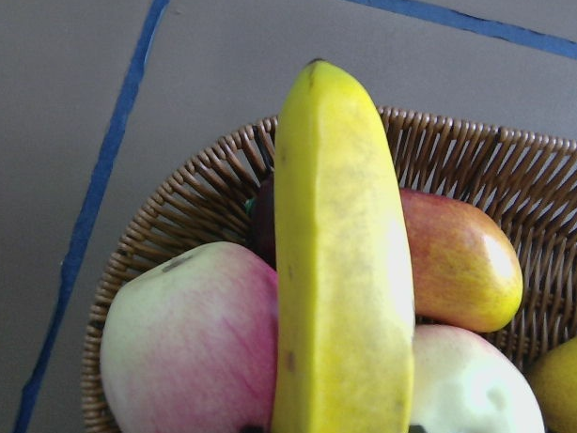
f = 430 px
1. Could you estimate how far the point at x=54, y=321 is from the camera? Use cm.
It's about 23 centimetres away.
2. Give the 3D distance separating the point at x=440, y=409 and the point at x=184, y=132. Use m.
roughly 0.18 metres
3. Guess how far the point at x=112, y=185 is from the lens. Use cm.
I'd say 24 centimetres.
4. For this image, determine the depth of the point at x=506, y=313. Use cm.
Roughly 18 centimetres from the viewpoint.
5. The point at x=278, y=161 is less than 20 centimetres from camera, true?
Yes.
